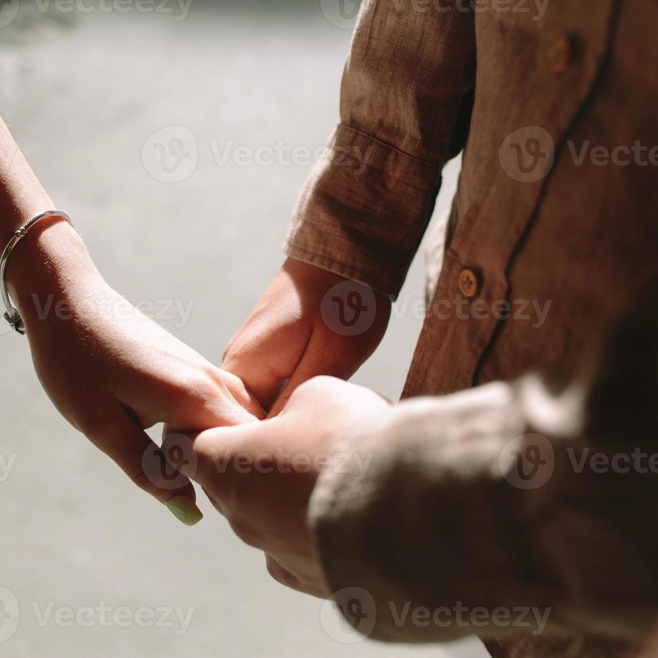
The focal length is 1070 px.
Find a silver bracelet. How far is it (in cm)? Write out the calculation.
Location: (6, 254)
Opposite edges: (4, 319), (43, 210)
Apparent span = √((43 - 4)² + (319 - 210)²) = 116 px
Real span ≈ 6.3 cm
Distance = focal length × real span / apparent span = 1070 × 6.3 / 116 = 58.1 cm
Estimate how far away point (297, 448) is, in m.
0.441
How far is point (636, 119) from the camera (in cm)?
41.0
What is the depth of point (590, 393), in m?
0.381
